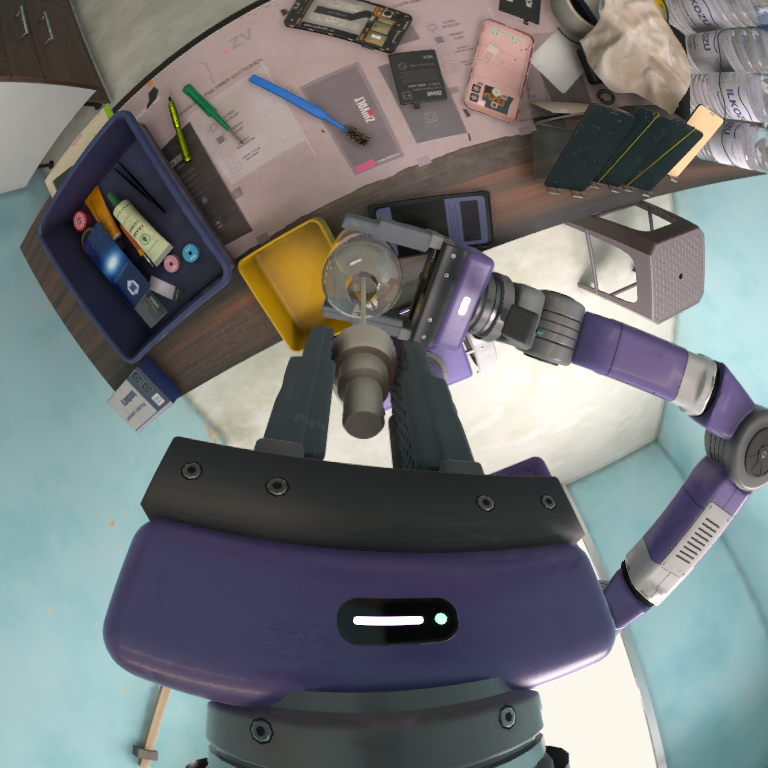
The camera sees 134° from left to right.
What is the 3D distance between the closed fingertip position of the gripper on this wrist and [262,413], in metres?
1.512

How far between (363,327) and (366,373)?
29 millimetres

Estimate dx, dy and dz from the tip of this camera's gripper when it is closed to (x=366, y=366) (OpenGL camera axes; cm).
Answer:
(0.3, -0.5, 2.5)

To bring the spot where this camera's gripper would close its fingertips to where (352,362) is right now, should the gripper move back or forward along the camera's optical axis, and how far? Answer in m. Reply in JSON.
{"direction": "back", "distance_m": 0.021}

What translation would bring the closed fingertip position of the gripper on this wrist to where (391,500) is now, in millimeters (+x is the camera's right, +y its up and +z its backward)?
(11, -34, 91)

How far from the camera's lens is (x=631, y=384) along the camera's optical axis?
0.885 feet

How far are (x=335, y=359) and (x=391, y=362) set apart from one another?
0.078 ft

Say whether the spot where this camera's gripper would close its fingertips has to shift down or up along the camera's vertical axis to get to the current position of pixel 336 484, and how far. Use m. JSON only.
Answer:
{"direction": "down", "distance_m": 0.031}

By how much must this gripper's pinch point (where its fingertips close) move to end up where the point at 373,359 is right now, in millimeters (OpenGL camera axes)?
(5, -1, 19)

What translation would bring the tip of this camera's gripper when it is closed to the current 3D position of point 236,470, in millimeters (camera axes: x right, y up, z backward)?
(-19, -28, 94)

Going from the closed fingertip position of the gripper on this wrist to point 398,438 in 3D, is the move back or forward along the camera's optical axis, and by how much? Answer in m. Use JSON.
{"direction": "back", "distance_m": 0.027}

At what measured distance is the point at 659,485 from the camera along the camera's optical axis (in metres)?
1.674

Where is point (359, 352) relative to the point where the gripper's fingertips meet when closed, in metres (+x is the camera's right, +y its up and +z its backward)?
(0.000, 0.002, 0.016)

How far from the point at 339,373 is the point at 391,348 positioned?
2.6 cm

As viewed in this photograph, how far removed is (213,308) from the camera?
0.454 m

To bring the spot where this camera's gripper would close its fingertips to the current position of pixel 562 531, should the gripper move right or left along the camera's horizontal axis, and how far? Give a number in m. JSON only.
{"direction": "right", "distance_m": 0.050}

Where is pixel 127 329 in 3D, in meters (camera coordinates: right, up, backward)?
(-0.417, 0.089, -0.417)

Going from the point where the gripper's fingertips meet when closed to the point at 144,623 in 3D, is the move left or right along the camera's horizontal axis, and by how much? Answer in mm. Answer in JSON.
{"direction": "left", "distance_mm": 25}

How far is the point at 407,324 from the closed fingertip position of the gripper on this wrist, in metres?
0.166

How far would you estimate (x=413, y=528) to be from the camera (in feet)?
0.188
